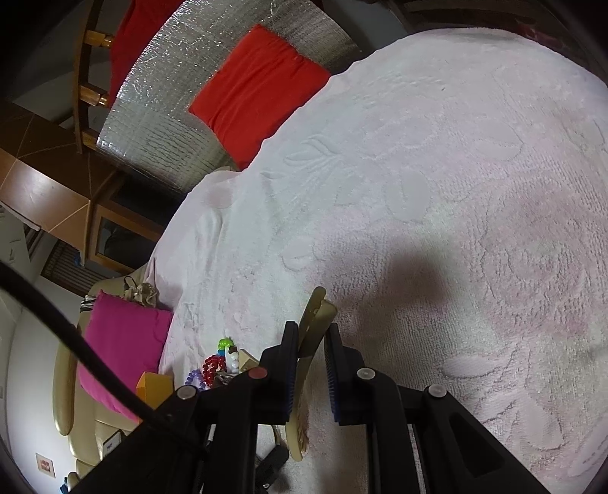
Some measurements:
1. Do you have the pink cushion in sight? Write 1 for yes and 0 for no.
1
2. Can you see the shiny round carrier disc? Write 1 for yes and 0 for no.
0
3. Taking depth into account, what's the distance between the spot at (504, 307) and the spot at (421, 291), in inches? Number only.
2.2
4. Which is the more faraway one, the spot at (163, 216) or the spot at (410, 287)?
spot at (163, 216)
